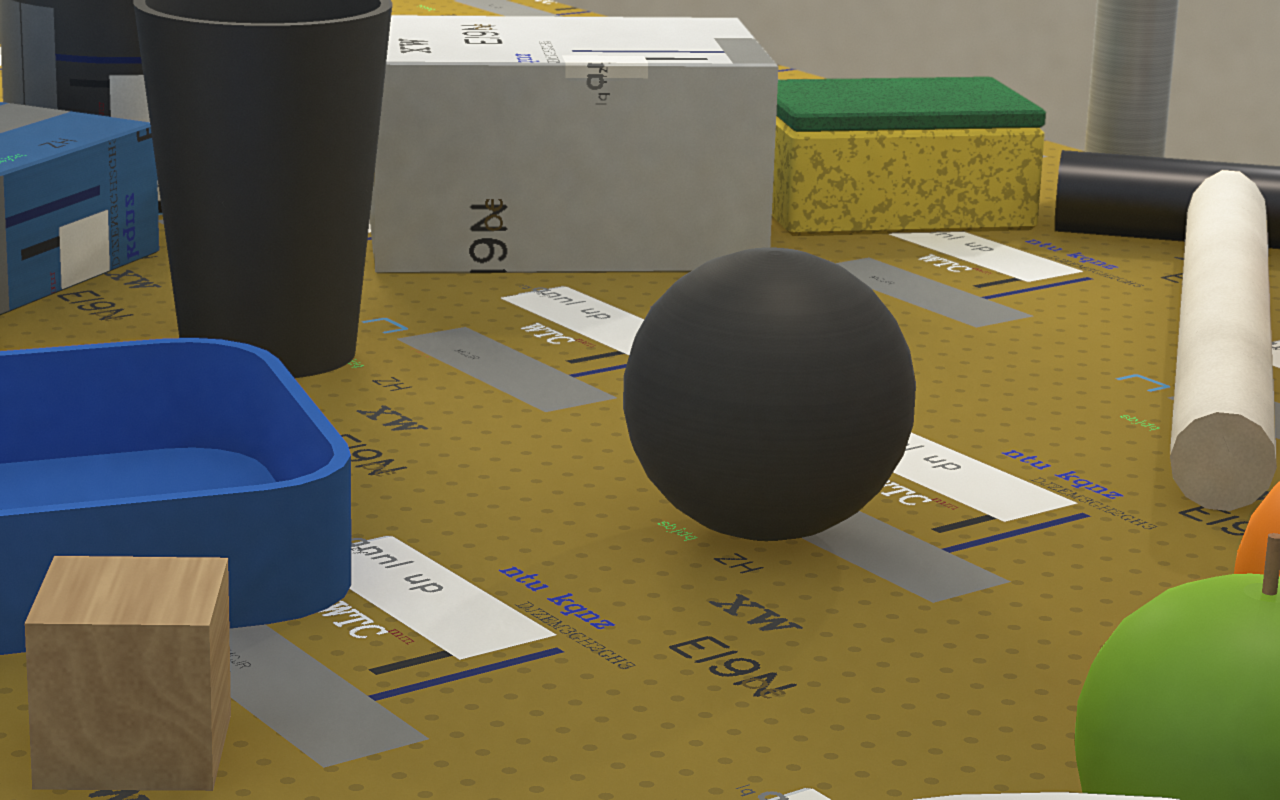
Operator: Is the block @ 129,673 less than 40 inches from the camera?
Robot: Yes
Operator: Is the sponge @ 905,156 less than 18 inches from the camera?
Robot: No
Operator: Is the hammer @ 1213,301 less than 50 inches from the camera?
Robot: Yes
Operator: Is the box @ 572,145 less than 10 inches from the camera?
Robot: No
Operator: Is the surface at 543,211 less than 24 inches from the camera?
Robot: No
Operator: Is the surface at 1247,454 less than 40 inches from the camera?
Robot: Yes
